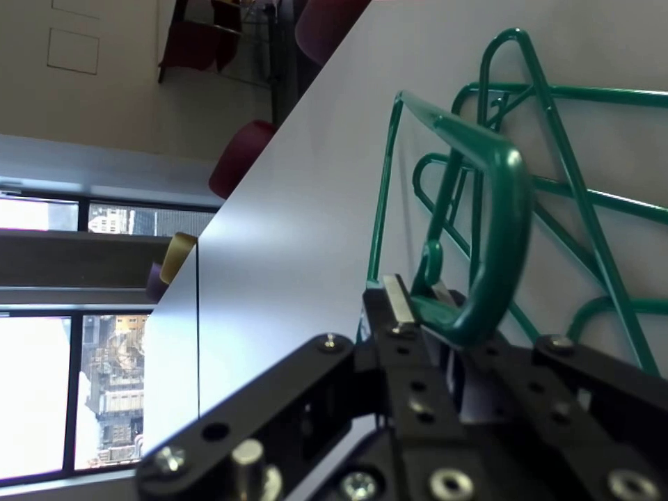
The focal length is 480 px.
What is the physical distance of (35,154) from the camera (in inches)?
101.96

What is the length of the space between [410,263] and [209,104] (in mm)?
2724

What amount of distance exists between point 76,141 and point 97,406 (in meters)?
1.63

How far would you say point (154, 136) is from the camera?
271.8 centimetres

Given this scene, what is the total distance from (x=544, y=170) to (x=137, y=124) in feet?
8.99

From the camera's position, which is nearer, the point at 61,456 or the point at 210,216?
the point at 61,456

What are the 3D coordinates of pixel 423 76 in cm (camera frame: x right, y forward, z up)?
(8.9, 48.1, 17.4)

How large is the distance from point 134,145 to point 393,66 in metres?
2.47

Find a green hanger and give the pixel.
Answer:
(503, 202)

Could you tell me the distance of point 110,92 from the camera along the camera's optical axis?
262.8 cm

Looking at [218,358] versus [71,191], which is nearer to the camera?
[218,358]

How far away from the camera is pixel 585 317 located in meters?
0.31

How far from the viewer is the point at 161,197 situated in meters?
3.34

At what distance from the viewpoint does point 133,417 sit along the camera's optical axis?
3.03m

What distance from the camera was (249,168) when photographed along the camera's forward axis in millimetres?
1069

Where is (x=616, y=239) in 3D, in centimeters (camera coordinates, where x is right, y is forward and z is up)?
(17.3, 29.9, 0.7)

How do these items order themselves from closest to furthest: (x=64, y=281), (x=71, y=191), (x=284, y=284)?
(x=284, y=284), (x=64, y=281), (x=71, y=191)

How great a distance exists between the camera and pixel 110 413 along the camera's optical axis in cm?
297.3
